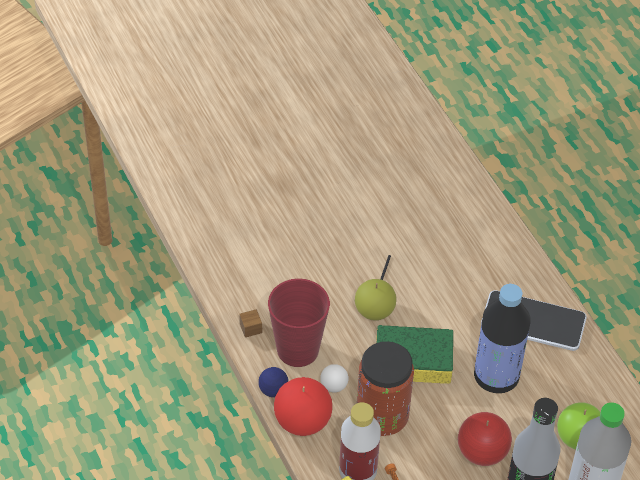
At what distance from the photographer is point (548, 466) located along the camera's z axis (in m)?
2.266

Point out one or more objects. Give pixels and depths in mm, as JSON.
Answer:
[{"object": "cube", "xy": [250, 323], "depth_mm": 2534}, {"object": "bottle", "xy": [502, 341], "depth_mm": 2400}]

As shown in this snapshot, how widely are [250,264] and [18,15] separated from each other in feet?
2.908

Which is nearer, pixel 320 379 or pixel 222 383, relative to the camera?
pixel 320 379

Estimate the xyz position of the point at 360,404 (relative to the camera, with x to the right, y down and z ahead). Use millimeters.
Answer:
(53, 217, 2310)

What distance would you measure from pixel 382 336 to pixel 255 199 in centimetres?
34.4

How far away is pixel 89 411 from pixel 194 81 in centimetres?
72.6

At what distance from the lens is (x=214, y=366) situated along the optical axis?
332.0 cm

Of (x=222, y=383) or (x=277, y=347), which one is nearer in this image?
(x=277, y=347)

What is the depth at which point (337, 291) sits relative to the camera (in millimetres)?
2607

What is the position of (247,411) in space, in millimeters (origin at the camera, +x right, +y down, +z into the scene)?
(-135, 319, 3258)

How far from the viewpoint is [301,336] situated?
2.443 meters

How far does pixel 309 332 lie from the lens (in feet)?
8.003

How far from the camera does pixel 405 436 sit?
8.037ft

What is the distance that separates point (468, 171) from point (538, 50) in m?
1.177

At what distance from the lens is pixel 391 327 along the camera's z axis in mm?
2521

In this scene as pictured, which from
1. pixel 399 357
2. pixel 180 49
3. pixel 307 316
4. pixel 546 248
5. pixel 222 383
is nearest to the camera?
pixel 399 357

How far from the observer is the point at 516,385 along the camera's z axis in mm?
2507
